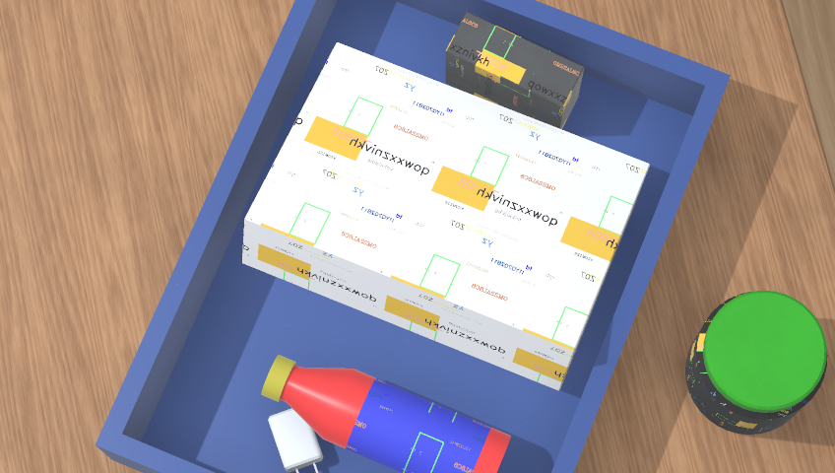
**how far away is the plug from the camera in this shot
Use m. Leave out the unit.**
1.44

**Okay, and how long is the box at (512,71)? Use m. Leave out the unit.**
0.10

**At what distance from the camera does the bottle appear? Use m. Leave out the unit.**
1.40

